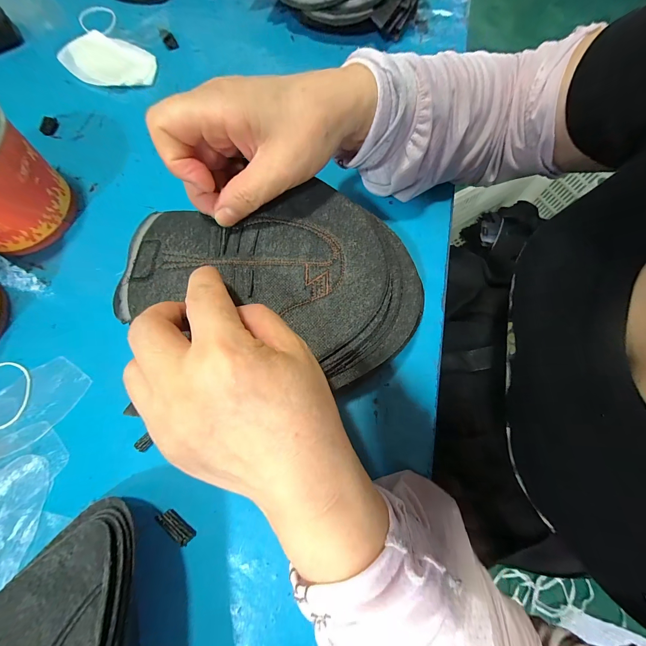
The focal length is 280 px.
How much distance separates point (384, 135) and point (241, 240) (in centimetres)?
12.7

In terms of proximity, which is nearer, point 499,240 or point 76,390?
point 76,390

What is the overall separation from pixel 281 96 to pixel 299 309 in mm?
120

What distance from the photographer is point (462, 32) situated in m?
0.366

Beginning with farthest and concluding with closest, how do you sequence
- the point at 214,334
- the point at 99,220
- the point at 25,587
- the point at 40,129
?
the point at 40,129 → the point at 99,220 → the point at 25,587 → the point at 214,334

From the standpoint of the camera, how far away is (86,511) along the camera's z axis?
20.4cm

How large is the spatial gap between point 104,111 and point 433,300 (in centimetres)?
42.7

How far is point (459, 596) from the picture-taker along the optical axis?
0.138 metres

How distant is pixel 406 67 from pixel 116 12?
0.459 meters

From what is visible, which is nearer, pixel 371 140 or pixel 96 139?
pixel 371 140

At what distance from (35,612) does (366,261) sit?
1.032 ft

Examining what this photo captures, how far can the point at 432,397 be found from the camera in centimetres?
23.4

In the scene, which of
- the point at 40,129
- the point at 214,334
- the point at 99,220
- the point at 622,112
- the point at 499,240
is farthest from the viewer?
the point at 499,240

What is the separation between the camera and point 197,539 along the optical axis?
20.5 centimetres

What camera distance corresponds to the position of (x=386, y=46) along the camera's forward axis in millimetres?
367

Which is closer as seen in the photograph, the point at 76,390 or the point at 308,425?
the point at 308,425

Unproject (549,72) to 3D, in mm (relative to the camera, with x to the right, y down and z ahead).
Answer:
(168, -186, 208)

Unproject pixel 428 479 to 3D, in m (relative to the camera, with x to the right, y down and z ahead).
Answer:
(0.079, 0.117, 0.209)

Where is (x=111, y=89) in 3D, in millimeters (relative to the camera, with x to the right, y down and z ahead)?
(-250, -276, 332)

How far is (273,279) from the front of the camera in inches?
7.54

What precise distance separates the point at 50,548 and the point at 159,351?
0.195 meters

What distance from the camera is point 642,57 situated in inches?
7.33

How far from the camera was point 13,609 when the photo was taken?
0.179m
